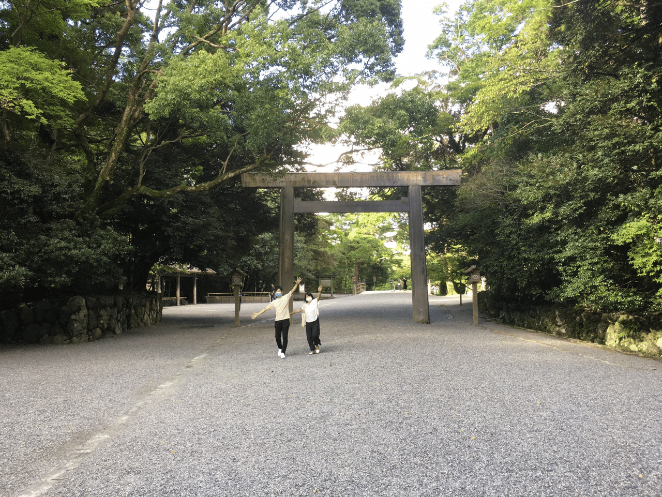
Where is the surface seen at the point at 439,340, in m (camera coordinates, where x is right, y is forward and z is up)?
(2.55, 10.56, -2.15)

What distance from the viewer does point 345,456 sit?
11.9 ft

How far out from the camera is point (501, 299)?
16.8m

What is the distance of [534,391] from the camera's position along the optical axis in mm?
5578

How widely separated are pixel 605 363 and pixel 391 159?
12043mm

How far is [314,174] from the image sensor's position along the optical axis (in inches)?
566

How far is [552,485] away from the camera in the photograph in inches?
120

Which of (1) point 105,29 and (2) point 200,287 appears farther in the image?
(2) point 200,287

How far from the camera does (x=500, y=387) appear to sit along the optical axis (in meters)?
5.80

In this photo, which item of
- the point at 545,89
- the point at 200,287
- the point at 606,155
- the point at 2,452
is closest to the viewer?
the point at 2,452

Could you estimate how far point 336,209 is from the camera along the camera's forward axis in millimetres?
14586

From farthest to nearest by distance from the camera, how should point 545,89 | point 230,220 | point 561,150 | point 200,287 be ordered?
point 200,287 > point 230,220 > point 545,89 > point 561,150

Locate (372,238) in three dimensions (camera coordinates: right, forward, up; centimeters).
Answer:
(393, 4256, 93)

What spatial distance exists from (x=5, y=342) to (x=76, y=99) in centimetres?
633

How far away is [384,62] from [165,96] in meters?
8.03

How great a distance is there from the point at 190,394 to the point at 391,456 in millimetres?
3164

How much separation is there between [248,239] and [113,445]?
13.9 m

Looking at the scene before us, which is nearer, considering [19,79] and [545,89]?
[19,79]

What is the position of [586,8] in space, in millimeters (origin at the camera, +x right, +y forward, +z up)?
(5131, 9055, 4835)

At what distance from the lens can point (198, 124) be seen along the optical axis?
1205cm

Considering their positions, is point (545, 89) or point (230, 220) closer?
point (545, 89)

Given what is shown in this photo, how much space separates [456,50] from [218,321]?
54.4 ft

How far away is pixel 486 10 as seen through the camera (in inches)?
783
